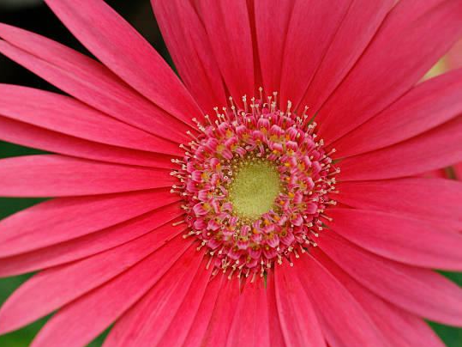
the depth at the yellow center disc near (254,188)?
The camera is separated from the yellow center disc near (254,188) by 144 millimetres.
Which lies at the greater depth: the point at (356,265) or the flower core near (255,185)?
When the point at (356,265) and the flower core near (255,185) are compared by camera distance, the farther is the flower core near (255,185).
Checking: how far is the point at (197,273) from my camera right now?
The estimated depth of the point at (197,273) from the camera is 136 millimetres.
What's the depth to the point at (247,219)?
The distance from the camera to the point at (247,219) is 144 millimetres.
